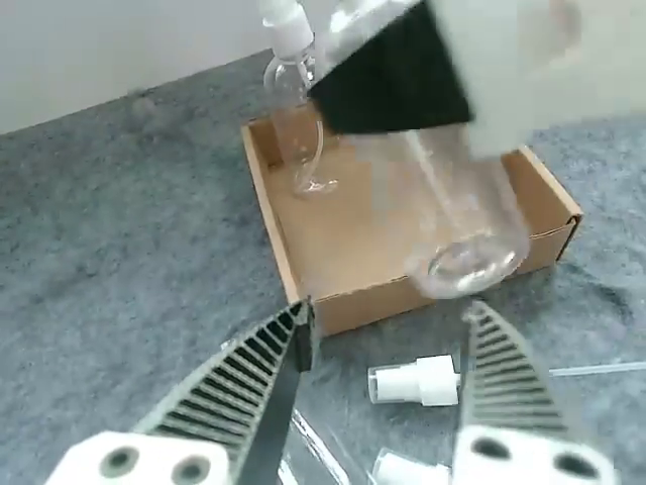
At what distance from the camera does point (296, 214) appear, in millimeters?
307mm.
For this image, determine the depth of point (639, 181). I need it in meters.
0.283m.
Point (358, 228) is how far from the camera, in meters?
0.292m.
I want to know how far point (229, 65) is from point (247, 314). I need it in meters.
0.275m.
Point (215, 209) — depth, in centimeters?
32.2cm.
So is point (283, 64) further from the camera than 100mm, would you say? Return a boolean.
True
